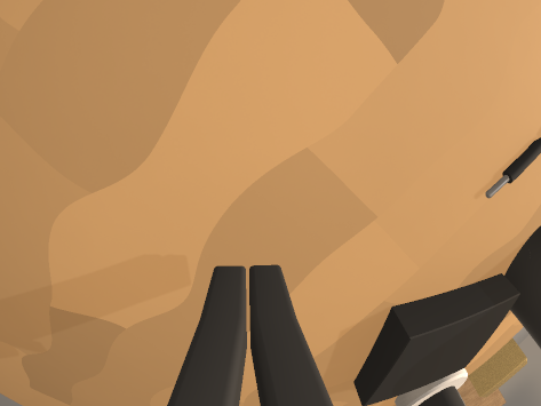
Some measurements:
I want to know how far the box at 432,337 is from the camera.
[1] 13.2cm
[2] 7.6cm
1
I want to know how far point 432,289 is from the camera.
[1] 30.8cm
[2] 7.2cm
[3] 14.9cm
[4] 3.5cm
3
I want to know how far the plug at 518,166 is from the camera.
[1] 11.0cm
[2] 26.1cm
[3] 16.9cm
1
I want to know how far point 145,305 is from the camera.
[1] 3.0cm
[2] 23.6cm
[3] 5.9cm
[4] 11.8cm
4
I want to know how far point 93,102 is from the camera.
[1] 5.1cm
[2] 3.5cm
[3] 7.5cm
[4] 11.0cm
3
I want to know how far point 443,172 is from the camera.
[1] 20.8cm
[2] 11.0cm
2
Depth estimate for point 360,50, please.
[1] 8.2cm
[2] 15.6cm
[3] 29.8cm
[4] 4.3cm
1
